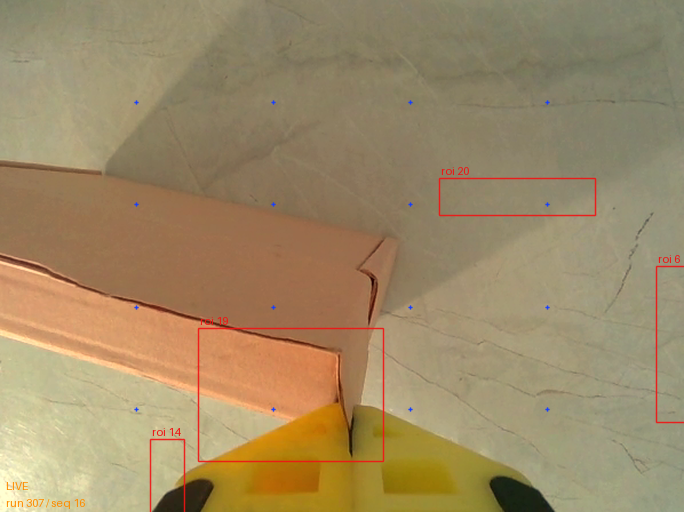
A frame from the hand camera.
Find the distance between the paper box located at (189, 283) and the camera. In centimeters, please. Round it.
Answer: 11 cm
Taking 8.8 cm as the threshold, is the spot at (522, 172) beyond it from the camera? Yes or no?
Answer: yes
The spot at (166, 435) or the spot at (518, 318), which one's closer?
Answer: the spot at (518, 318)
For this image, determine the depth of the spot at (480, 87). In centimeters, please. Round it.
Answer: 19 cm
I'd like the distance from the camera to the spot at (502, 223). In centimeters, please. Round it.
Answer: 19 cm
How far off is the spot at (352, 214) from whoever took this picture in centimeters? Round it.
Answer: 20 cm
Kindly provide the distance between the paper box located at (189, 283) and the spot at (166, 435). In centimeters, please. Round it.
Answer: 16 cm
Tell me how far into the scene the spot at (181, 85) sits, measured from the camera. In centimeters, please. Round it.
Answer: 21 cm
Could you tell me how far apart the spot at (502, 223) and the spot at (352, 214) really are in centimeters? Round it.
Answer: 7 cm
